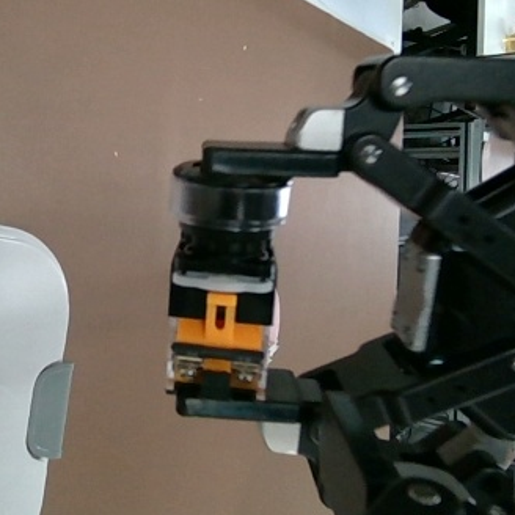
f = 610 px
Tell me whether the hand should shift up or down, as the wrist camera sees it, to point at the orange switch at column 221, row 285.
Up

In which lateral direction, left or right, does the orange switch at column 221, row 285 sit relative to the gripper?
Right

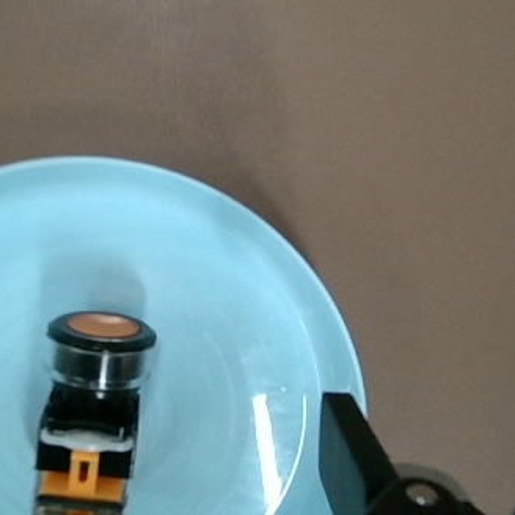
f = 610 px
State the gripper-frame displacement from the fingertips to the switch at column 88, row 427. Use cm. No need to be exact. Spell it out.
Left by two centimetres, down by one centimetre and forward by two centimetres

